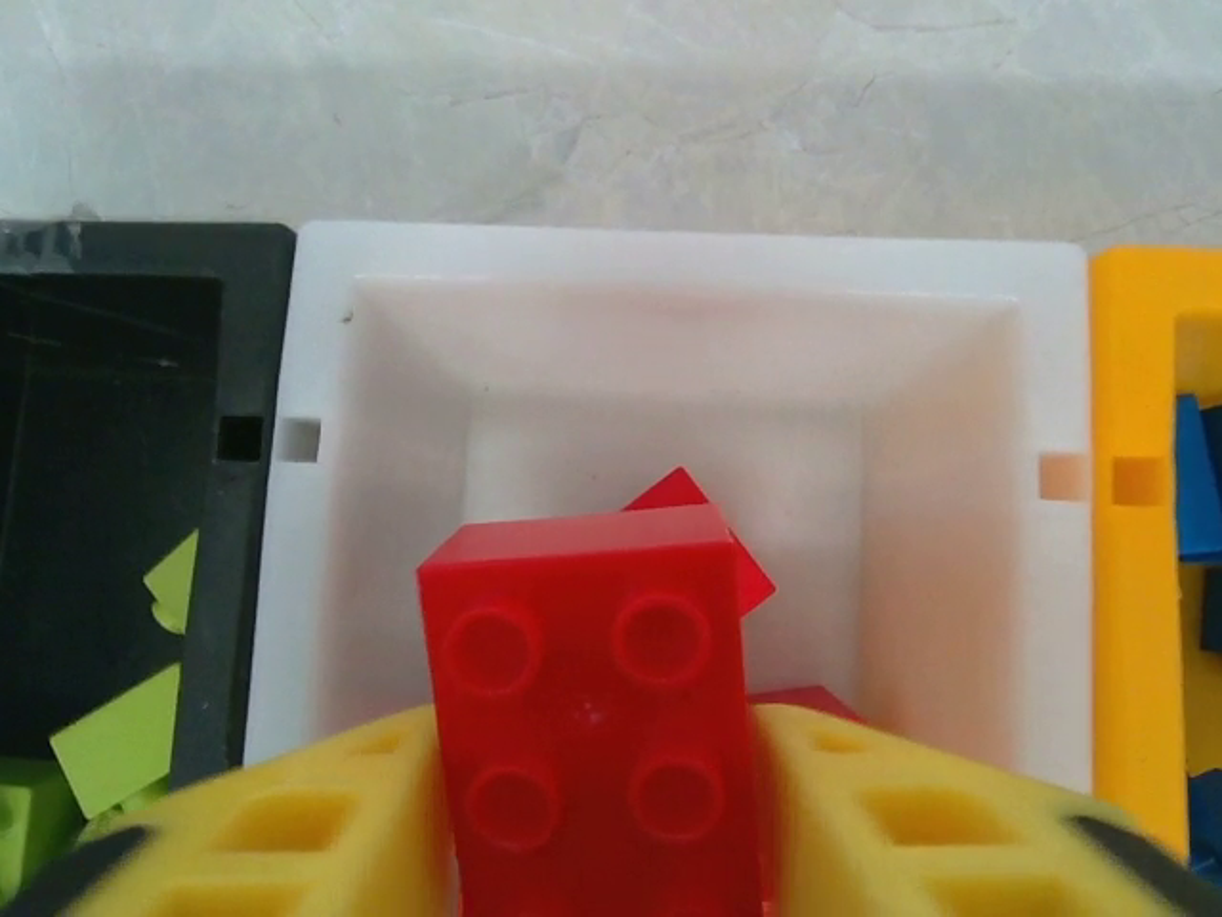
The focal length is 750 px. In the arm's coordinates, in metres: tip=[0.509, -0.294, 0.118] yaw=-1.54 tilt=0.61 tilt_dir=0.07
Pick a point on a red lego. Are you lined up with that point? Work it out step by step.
Red lego: at (583, 709)
Where the gripper would land if lowered vertically: (606, 744)
Offset right in the image ≈ -0.002 m
Offset up in the image ≈ 0.007 m
Image right, in the arm's axes = (cos(yaw), sin(yaw)) = (cos(-1.54), sin(-1.54)) = (0.031, -1.000)
Image up, in the arm's axes = (-sin(yaw), cos(yaw)) = (1.000, 0.031)
Move = offset right × image right + offset up × image up = -0.002 × (0.031, -1.000) + 0.007 × (1.000, 0.031) = (0.007, 0.002) m
Target = tip + move = (0.509, -0.294) + (0.007, 0.002) = (0.516, -0.292) m
Distance to move = √(0.007² + 0.002²) = 0.007 m
Lined up (within 0.02 m)? 0.007 < 0.02, so yes
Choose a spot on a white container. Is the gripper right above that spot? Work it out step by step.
White container: at (669, 258)
Where the gripper would land if lowered vertically: (606, 744)
Offset right in the image ≈ 0.010 m
Offset up in the image ≈ 0.068 m
Image right, in the arm's axes = (cos(yaw), sin(yaw)) = (cos(-1.54), sin(-1.54)) = (0.031, -1.000)
Image up, in the arm's axes = (-sin(yaw), cos(yaw)) = (1.000, 0.031)
Move = offset right × image right + offset up × image up = 0.010 × (0.031, -1.000) + 0.068 × (1.000, 0.031) = (0.068, -0.008) m
Target = tip + move = (0.509, -0.294) + (0.068, -0.008) = (0.577, -0.302) m
Distance to move = √(0.068² + (-0.008)²) = 0.068 m
Lined up (within 0.02 m)? 0.068 ≥ 0.02, so no
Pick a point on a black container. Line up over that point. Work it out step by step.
Black container: at (115, 251)
Where the gripper would land if lowered vertically: (606, 744)
Offset right in the image ≈ -0.078 m
Offset up in the image ≈ 0.072 m
Image right, in the arm's axes = (cos(yaw), sin(yaw)) = (cos(-1.54), sin(-1.54)) = (0.031, -1.000)
Image up, in the arm's axes = (-sin(yaw), cos(yaw)) = (1.000, 0.031)
Move = offset right × image right + offset up × image up = -0.078 × (0.031, -1.000) + 0.072 × (1.000, 0.031) = (0.070, 0.080) m
Target = tip + move = (0.509, -0.294) + (0.070, 0.080) = (0.579, -0.214) m
Distance to move = √(0.070² + 0.080²) = 0.106 m
Lined up before moving (within 0.02 m)? 0.106 ≥ 0.02, so no
